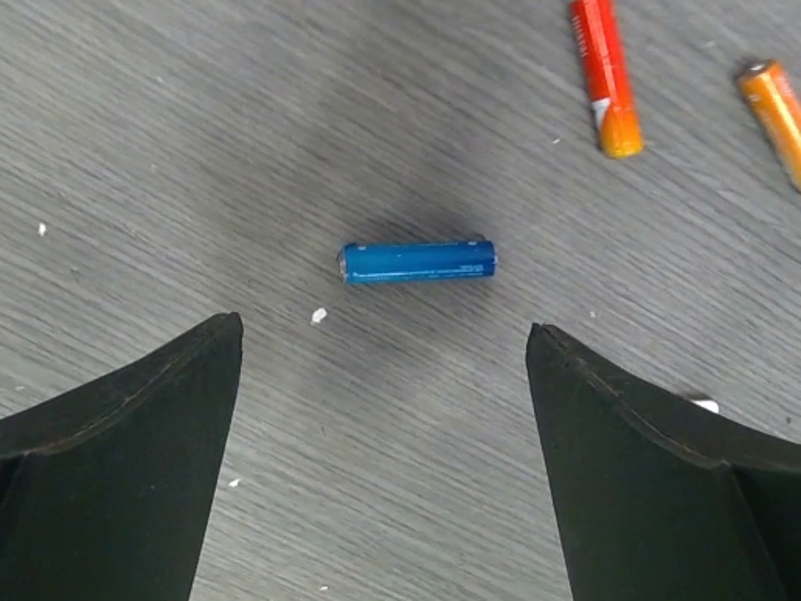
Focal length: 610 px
### Give the lateral move that would center the gripper on the orange battery at x=766, y=86. Round it.
10 cm right

### Give me the depth of the orange battery at x=766, y=86. Round it.
16 cm

### At what distance from the camera does the blue battery at x=365, y=264 appear? Round it.
16 cm

